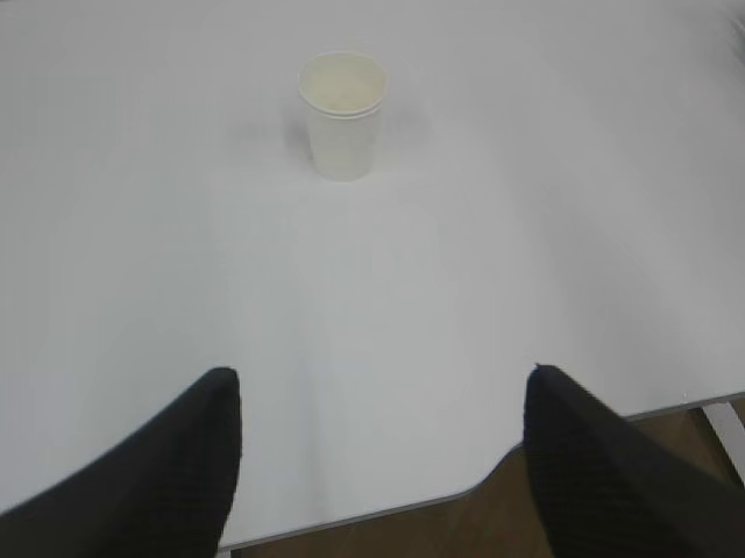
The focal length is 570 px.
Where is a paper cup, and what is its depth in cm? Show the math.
Position in the image: (342, 84)
Opposite edges: (342, 52), (342, 180)
Apparent size = 180 - 52 = 128 px
True size ≈ 10.4 cm
Depth = focal length · true size / apparent size = 570 · 10.4 / 128 = 46.3 cm
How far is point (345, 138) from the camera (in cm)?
45.4
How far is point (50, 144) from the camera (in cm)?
51.2
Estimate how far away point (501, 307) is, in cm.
43.6
